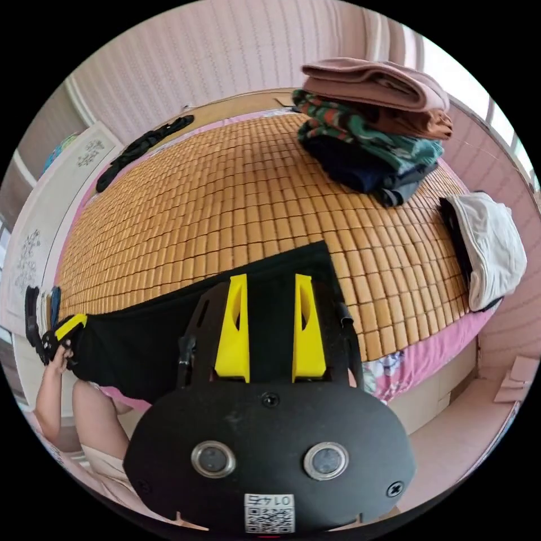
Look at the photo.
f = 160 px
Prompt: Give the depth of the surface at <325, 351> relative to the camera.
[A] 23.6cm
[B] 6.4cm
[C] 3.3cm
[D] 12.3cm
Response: [B]

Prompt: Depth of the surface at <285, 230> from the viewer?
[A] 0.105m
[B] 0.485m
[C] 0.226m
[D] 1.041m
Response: [C]

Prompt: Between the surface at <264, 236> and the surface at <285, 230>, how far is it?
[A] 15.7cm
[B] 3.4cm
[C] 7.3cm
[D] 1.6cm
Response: [B]

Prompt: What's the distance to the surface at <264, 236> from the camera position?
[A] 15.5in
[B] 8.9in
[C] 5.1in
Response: [B]

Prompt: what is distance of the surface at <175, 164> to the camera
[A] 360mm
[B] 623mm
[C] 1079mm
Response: [A]

